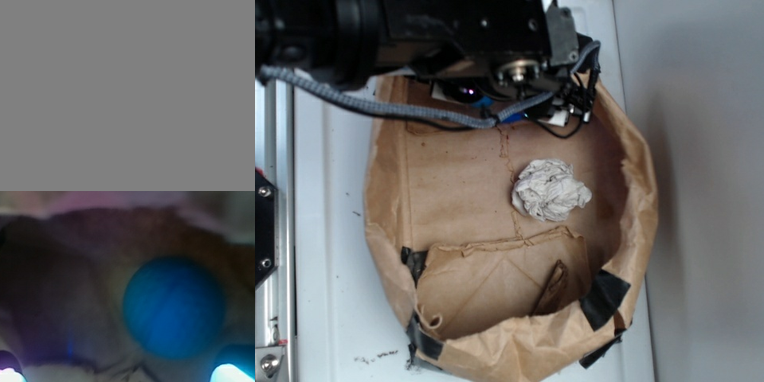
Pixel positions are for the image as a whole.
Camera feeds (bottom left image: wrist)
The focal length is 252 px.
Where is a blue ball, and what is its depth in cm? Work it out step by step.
Pixel: (175, 307)
Endpoints: (139, 341), (208, 272)
Apparent size = sqrt((208 - 139)^2 + (341 - 272)^2) = 98 px
True size ≈ 3.7 cm
Depth = focal length * true size / apparent size = 252 * 3.7 / 98 = 9.5 cm
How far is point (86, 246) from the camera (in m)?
0.116
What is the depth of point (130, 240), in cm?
11.4
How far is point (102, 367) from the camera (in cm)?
11.2
